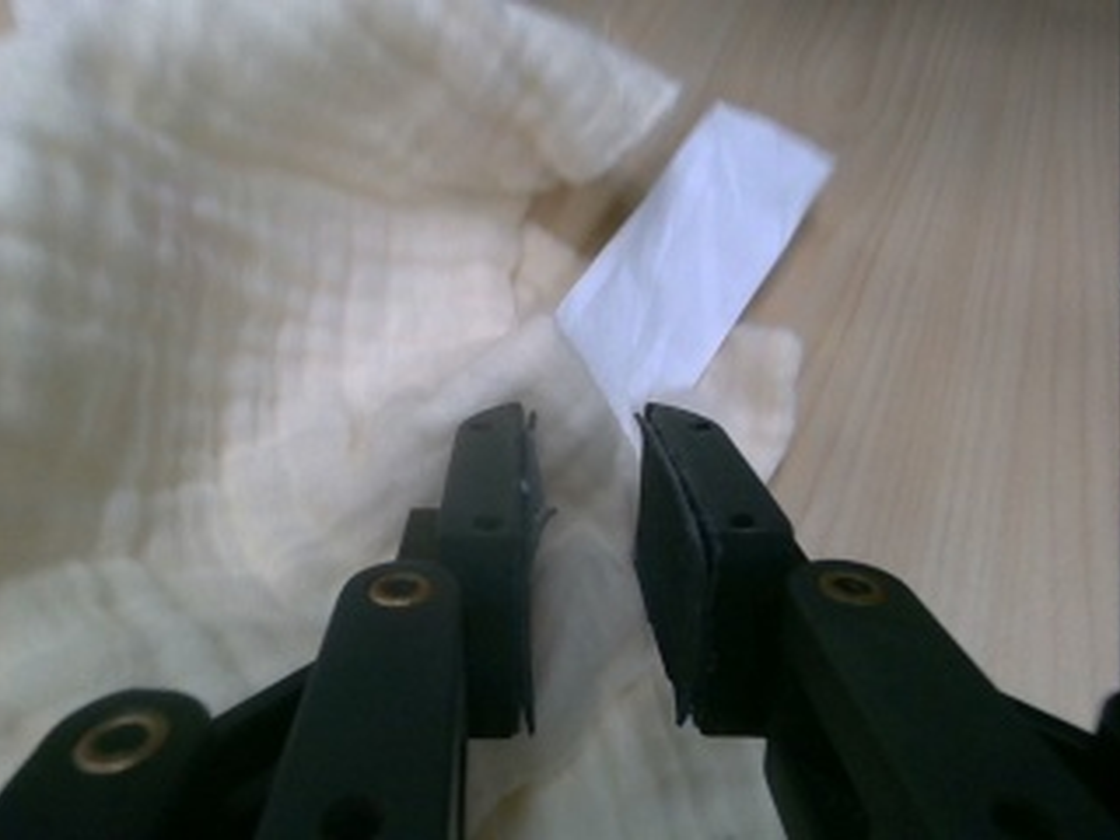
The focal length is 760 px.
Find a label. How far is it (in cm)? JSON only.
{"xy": [698, 264], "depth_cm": 16.0}
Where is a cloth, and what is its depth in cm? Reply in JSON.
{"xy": [120, 316], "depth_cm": 11.1}
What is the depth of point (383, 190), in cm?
15.2
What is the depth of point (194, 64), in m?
0.13
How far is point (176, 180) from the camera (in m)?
0.13
